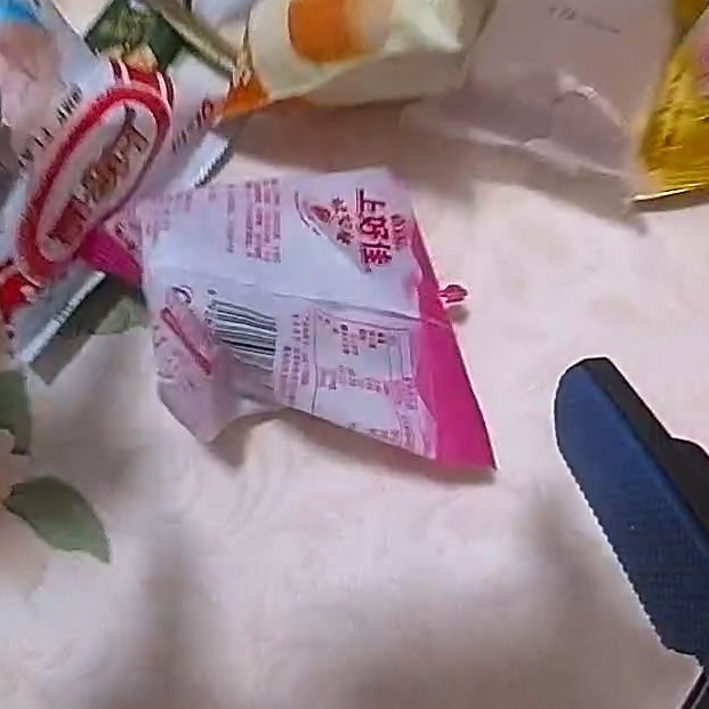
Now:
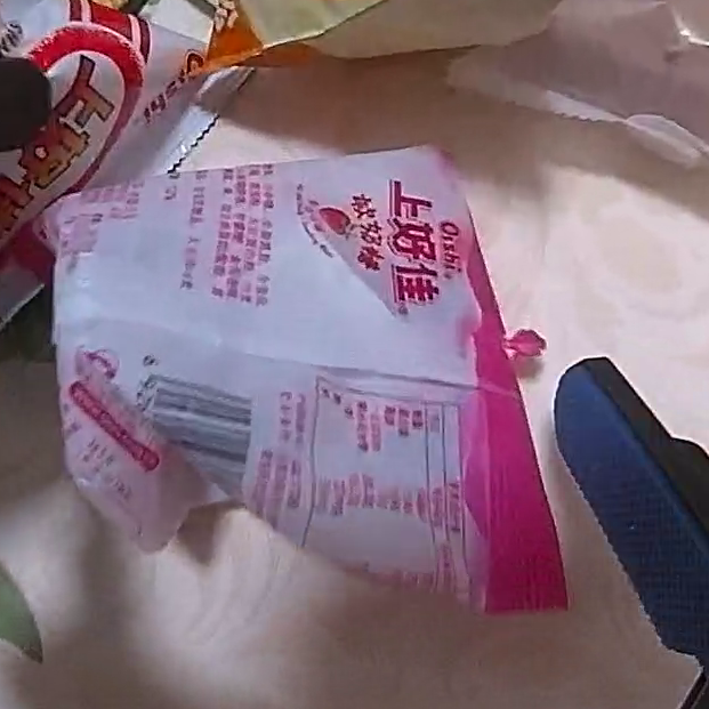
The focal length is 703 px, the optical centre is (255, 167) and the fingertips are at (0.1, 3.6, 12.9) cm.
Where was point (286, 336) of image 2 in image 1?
[294, 282]
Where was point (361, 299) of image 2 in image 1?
[340, 262]
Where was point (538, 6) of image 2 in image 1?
[458, 71]
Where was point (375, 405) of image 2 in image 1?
[352, 327]
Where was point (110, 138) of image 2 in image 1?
[146, 162]
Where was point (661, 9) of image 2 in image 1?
[549, 66]
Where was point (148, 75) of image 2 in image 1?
[174, 118]
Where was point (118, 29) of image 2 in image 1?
[150, 85]
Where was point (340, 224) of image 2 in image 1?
[324, 215]
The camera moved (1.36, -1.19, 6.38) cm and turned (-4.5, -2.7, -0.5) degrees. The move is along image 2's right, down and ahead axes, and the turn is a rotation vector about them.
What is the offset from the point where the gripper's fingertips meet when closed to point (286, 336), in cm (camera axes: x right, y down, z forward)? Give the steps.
Match in image 1: (294, 282)
Lens distortion: small
Without the rotation = (294, 282) rotated by (4.5, 2.7, 0.5) degrees = (326, 227)
Shift in y = 227 - 336 = -109 px
Pixels from centre = 227 - 167 = 60 px
Depth = (focal length * move down - pixels from centre * move ahead) / shift = (703 * (-1.19) - 60 * 6.38) / (-109) = (-836.57 - 382.8) / (-109) = -1219.37 / (-109) = 11.2 cm
Right of the camera = (x - centre x) * depth / focal length = (286 - 255) * 11.2 / 703 = 0.5 cm
Down from the camera = (y - centre y) * depth / focal length = (336 - 167) * 11.2 / 703 = 2.7 cm
From the fingertips = (right, down, depth) - fingertips = (0.5, 2.7, 11.2) - (0.1, 3.6, 12.9) = (0.4, -0.9, -1.7) cm
Between the fingers? maybe
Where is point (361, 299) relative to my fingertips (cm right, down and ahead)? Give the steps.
Match in image 1: (340, 262)
Lens distortion: small
Without the rotation = (340, 262) rotated by (4.5, 2.7, 0.5) degrees = (372, 208)
Shift in y = 208 - 299 = -91 px
Pixels from centre = 208 - 167 = 41 px
Depth = (focal length * move down - pixels from centre * move ahead) / shift = (703 * (-1.19) - 41 * 6.38) / (-91) = (-836.57 - 261.58) / (-91) = -1098.15 / (-91) = 12.1 cm
Right of the camera = (x - centre x) * depth / focal length = (361 - 255) * 12.1 / 703 = 1.8 cm
Down from the camera = (y - centre y) * depth / focal length = (299 - 167) * 12.1 / 703 = 2.3 cm
From the fingertips = (right, down, depth) - fingertips = (1.8, 2.3, 12.1) - (0.1, 3.6, 12.9) = (1.7, -1.3, -0.8) cm
Between the fingers? maybe
